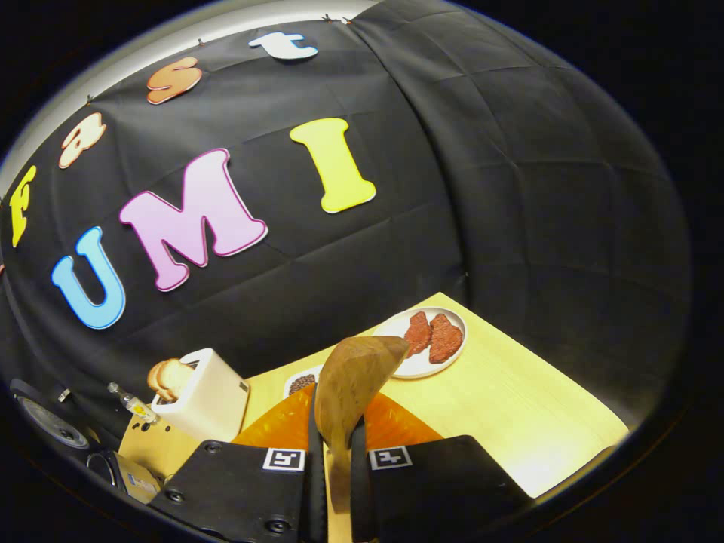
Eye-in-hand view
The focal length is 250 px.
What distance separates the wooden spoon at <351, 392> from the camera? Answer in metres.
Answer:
0.08
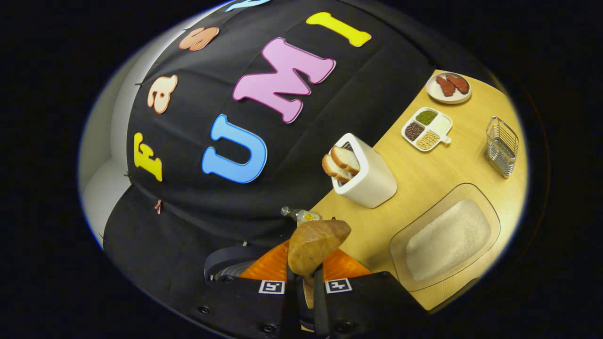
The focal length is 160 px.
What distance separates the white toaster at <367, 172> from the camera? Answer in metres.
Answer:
0.33
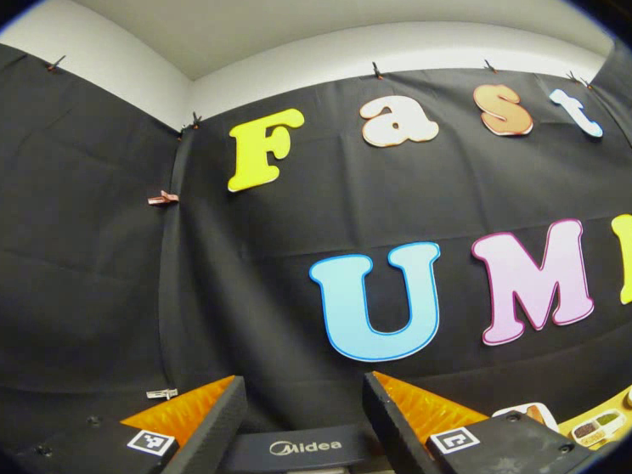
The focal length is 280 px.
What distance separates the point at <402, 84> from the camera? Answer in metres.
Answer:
0.79
